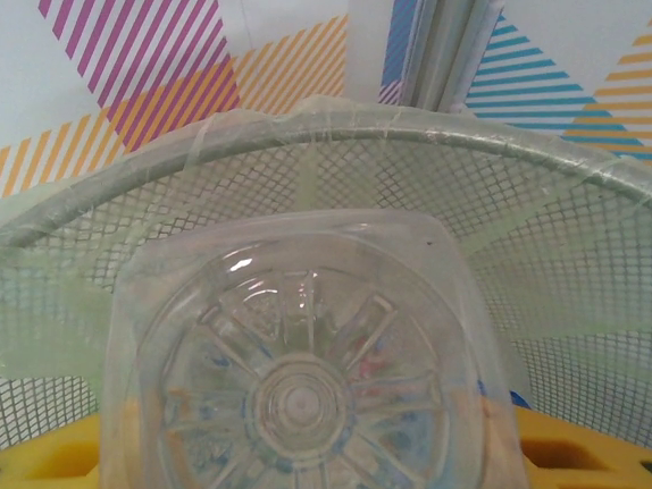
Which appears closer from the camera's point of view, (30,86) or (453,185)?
(453,185)

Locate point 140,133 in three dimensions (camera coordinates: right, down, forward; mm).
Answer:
(-127, -76, 301)

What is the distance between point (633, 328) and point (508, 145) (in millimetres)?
69

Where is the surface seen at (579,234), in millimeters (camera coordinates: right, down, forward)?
(70, -3, 125)

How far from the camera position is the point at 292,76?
33.2 cm

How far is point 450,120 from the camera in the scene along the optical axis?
0.388 feet

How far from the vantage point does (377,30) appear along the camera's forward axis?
33.8cm

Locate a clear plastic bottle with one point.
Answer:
(308, 374)

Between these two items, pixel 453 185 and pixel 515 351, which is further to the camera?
pixel 515 351

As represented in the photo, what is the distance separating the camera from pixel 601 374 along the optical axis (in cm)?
15.5

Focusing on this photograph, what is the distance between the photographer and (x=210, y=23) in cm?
26.2

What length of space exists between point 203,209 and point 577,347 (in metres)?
0.134

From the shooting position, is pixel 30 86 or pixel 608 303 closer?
pixel 608 303

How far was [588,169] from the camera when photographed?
0.372 ft

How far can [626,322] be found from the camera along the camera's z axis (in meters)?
0.135

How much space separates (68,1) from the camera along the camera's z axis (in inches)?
8.35

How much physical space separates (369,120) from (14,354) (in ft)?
0.352

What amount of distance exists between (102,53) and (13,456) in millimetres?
238
